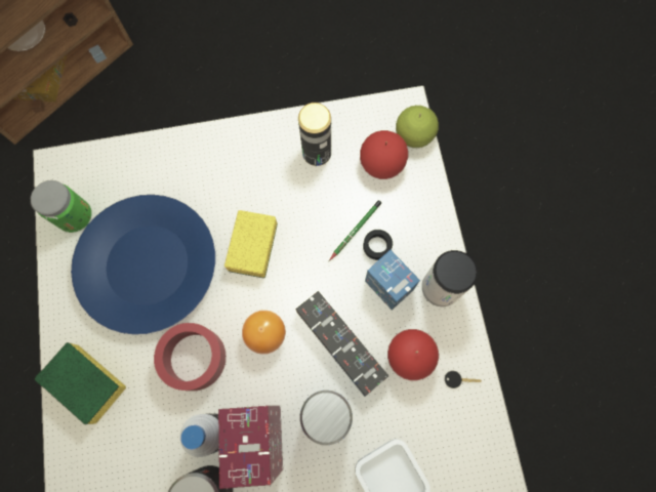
distance from camera to the sponge at (80, 383): 33.9 inches
pixel (603, 352)/the box at (391, 279) closer to camera: The box at (391, 279)
range delta pixel (29, 340) minus the jar at (60, 206): 35.9 inches
depth at the can at (326, 417): 30.5 inches
pixel (412, 56) depth estimate: 81.5 inches
pixel (251, 222) depth from viewpoint: 36.8 inches
dist the box at (391, 279) to the jar at (60, 206): 21.0 inches
the sponge at (80, 383) → pixel (412, 56) length: 65.6 inches
